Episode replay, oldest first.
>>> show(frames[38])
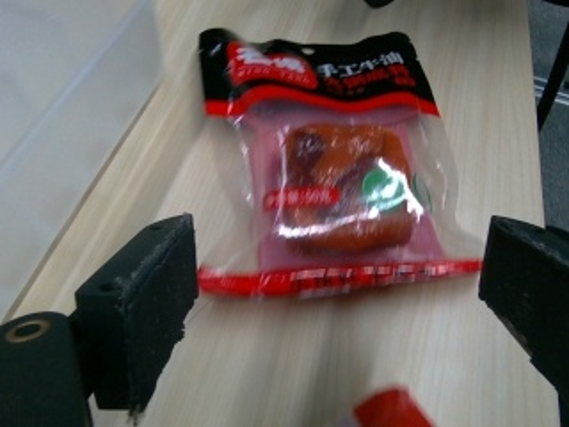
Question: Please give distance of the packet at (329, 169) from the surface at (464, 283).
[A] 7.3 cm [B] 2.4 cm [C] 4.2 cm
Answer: [A]

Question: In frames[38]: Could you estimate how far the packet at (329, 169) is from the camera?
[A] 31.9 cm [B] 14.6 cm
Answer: [B]

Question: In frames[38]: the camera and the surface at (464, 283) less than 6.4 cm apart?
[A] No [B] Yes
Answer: [A]

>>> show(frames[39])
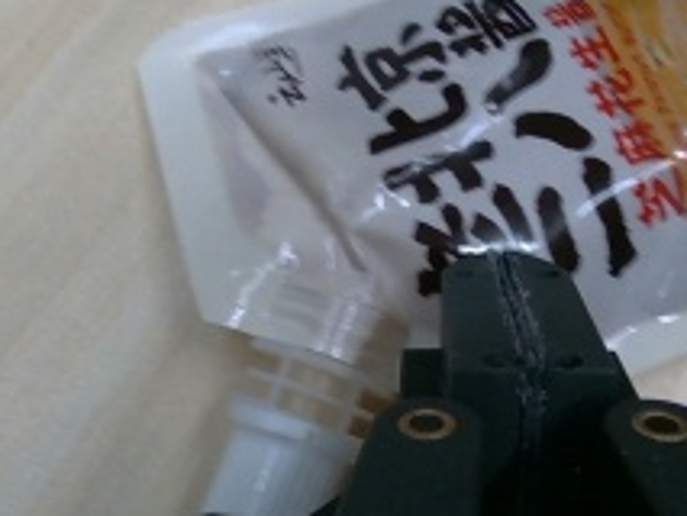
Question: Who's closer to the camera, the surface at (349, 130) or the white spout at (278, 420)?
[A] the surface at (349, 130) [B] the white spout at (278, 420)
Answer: [B]

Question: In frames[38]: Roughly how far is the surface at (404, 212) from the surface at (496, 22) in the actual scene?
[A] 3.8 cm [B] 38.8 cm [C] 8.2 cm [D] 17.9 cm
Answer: [D]

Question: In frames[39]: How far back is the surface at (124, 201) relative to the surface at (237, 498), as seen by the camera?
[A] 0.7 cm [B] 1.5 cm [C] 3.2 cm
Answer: [C]

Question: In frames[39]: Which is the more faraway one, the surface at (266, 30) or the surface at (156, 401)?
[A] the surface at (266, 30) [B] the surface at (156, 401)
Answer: [A]

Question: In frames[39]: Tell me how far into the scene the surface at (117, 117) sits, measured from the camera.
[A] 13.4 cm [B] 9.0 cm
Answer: [A]

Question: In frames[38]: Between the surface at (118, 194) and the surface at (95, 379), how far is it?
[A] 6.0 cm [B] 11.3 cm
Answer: [B]

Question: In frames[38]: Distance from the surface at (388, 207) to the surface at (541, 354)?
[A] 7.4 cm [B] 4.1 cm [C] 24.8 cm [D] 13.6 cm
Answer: [A]

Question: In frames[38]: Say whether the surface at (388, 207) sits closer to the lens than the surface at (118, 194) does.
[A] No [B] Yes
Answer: [B]

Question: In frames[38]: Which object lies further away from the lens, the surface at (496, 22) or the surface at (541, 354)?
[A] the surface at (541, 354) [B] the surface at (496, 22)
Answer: [B]

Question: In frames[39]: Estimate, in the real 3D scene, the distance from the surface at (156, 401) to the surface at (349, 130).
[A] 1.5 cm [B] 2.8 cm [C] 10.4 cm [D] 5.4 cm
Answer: [D]

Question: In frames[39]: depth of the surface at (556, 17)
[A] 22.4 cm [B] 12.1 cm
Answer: [B]

